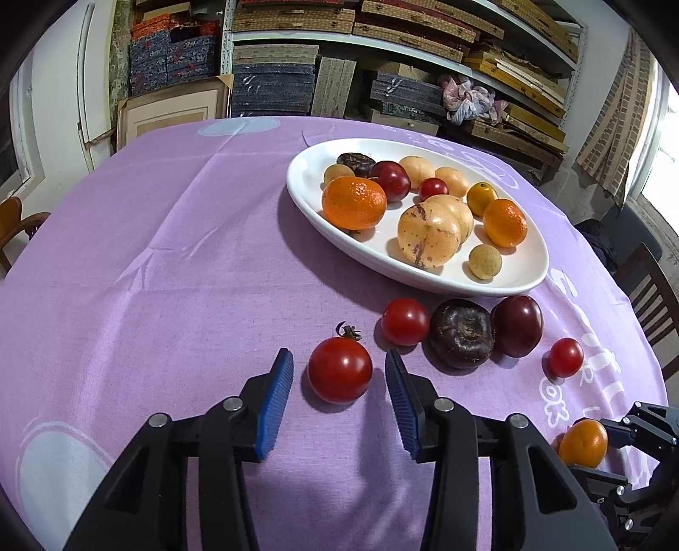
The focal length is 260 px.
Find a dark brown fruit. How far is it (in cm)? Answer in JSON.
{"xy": [462, 332], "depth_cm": 13.5}
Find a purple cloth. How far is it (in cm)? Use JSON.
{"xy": [169, 254], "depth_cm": 16.8}
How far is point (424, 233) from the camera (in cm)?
15.5
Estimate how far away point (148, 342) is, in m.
0.121
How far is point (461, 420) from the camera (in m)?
0.066
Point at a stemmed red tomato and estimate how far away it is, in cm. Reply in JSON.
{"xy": [339, 368], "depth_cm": 10.7}
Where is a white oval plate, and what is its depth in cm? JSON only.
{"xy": [425, 274], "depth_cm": 13.5}
